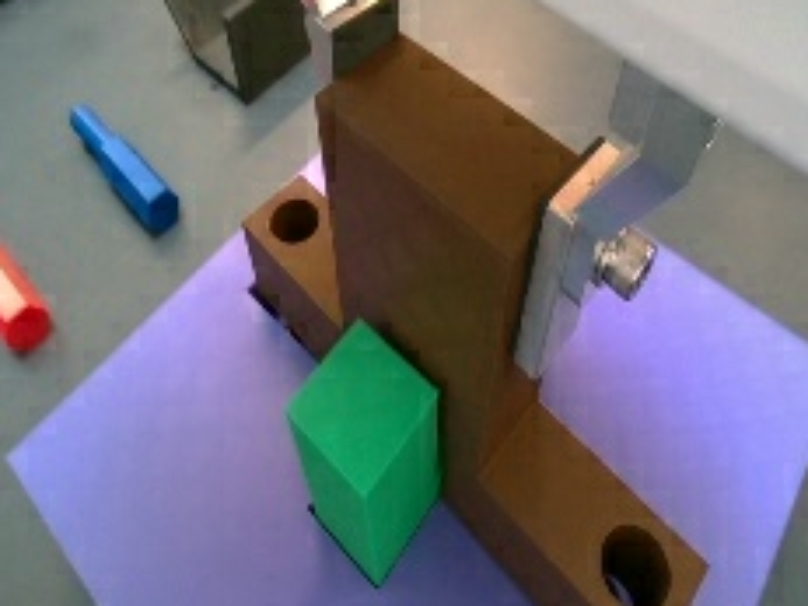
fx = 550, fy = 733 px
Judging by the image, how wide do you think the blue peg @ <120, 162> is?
Around 2.5 cm
